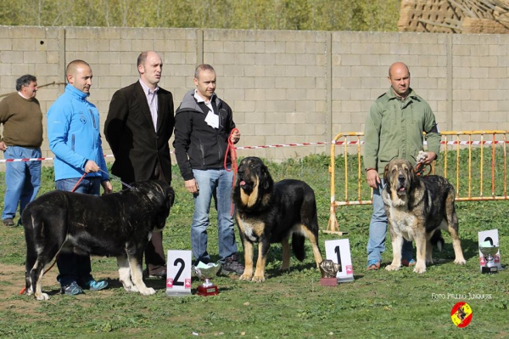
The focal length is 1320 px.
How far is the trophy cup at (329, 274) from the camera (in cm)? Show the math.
Endpoints: (329, 259), (329, 286)
True size ~ 25.3 cm
Size in the image = 286 - 259 = 27 px
Depth = focal length * true size / size in the image = 1320 * 25.3 / 27 = 1236.9 cm
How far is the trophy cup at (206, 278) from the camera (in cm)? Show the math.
Endpoints: (206, 263), (206, 296)
True size ~ 30.4 cm
Size in the image = 296 - 263 = 33 px
Depth = focal length * true size / size in the image = 1320 * 30.4 / 33 = 1216.0 cm
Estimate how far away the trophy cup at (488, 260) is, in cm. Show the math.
Endpoints: (488, 247), (488, 273)
True size ~ 26.3 cm
Size in the image = 273 - 247 = 26 px
Depth = focal length * true size / size in the image = 1320 * 26.3 / 26 = 1335.2 cm
